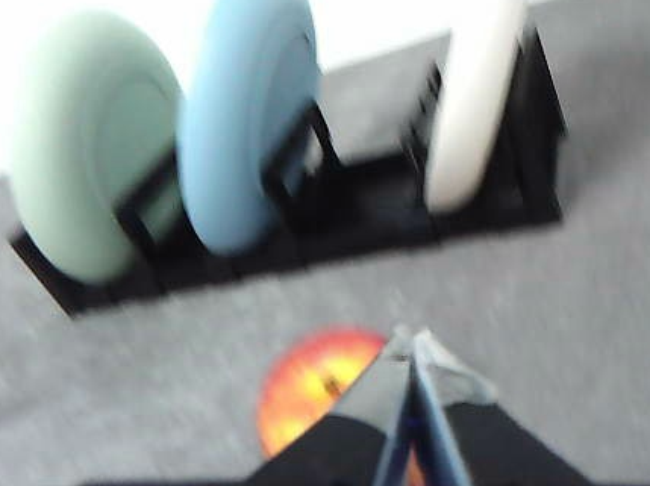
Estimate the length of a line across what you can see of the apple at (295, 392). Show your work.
True size ≈ 5.8 cm
Edge pixels: (257, 431), (359, 329)
Size in the image = √((359 - 257)² + (431 - 329)²) = 144 px
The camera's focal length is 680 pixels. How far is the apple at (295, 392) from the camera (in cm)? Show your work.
Distance = focal length · true size / size in the image = 680 · 5.8 / 144 = 27.4 cm
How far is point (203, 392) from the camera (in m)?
0.399
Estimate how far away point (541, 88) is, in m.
0.450
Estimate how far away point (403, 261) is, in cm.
43.5
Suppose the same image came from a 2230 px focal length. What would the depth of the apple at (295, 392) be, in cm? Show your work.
Distance = focal length · true size / size in the image = 2230 · 5.8 / 144 = 89.8 cm
